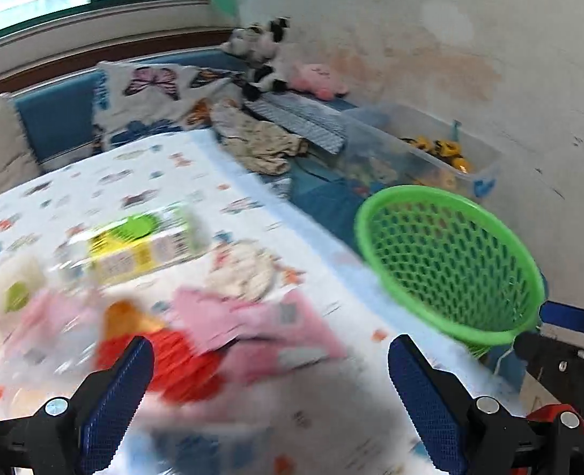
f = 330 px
Input: What's the distance to the red wrapper seen at <174, 363> from the camera position?
Output: 18.1 cm
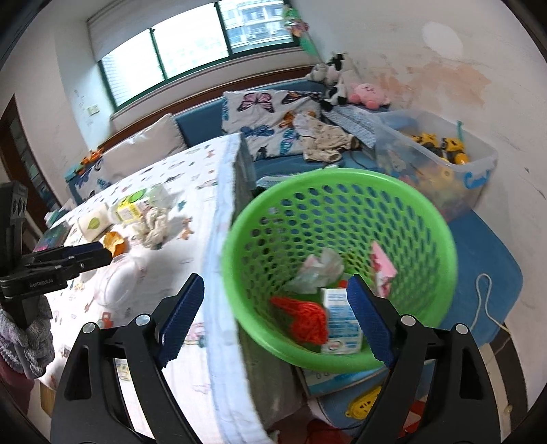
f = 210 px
Input: What's the distance to the green basket seen at <424, 218> from the camera position?
Output: 22.2 cm
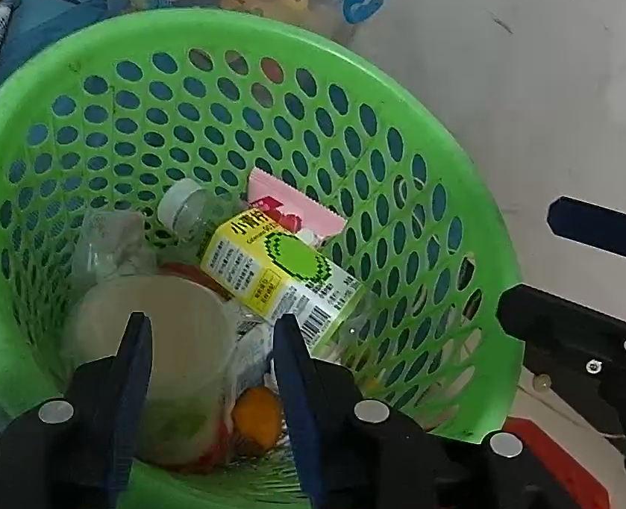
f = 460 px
Input: What's the distance to the green basket seen at <92, 122> from the camera position?
Output: 22.2 cm
